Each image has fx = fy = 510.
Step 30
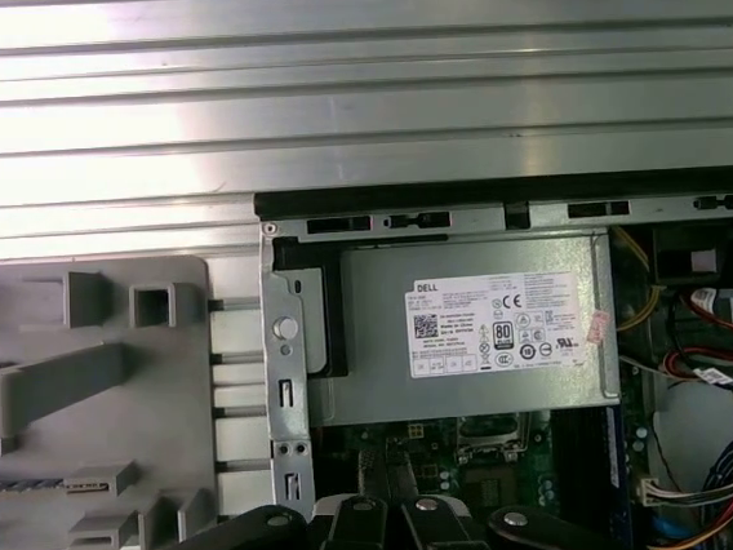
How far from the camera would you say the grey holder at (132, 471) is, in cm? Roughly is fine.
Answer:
37 cm
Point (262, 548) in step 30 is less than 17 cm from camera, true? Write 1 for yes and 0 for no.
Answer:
1
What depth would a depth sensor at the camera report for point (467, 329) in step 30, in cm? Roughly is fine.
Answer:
23 cm
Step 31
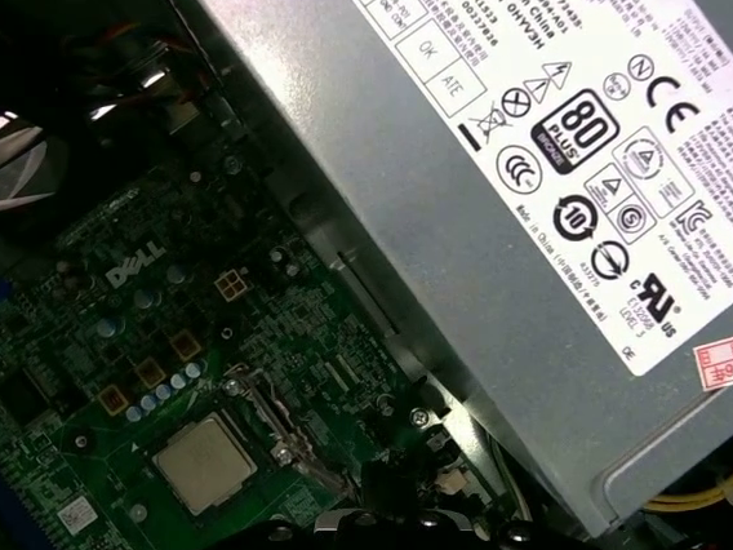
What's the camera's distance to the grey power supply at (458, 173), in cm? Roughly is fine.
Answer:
8 cm
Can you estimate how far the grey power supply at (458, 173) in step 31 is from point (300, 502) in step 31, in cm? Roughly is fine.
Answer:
18 cm
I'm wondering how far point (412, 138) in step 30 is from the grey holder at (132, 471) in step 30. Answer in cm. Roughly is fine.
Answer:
32 cm
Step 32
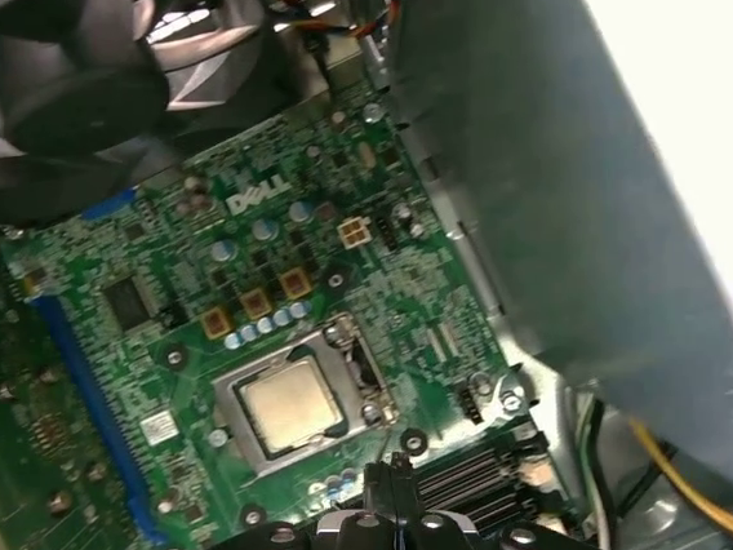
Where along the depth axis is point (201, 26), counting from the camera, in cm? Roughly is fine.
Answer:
15 cm
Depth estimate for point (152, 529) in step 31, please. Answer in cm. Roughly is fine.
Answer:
21 cm
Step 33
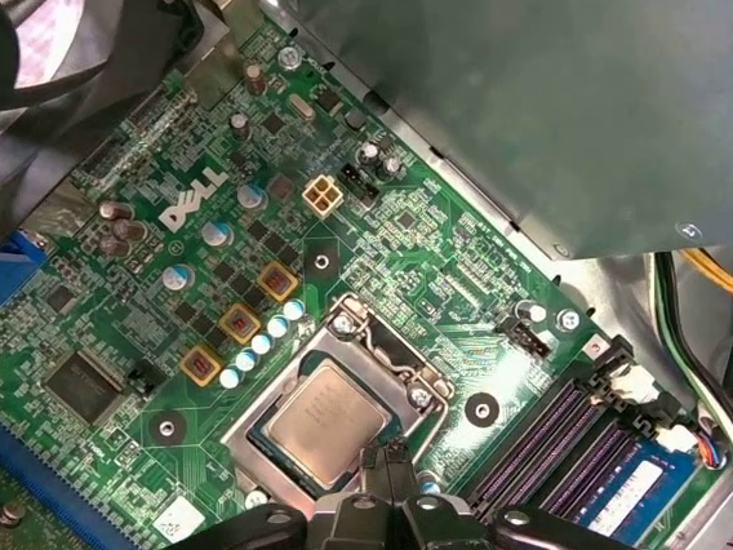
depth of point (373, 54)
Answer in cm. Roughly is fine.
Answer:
16 cm
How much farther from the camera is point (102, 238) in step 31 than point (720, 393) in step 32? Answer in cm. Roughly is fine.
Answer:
13 cm
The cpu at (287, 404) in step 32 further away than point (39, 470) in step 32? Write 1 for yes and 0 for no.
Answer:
1
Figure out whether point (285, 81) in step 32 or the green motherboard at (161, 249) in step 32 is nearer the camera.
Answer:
point (285, 81) in step 32
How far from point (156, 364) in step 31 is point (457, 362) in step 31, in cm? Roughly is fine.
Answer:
16 cm
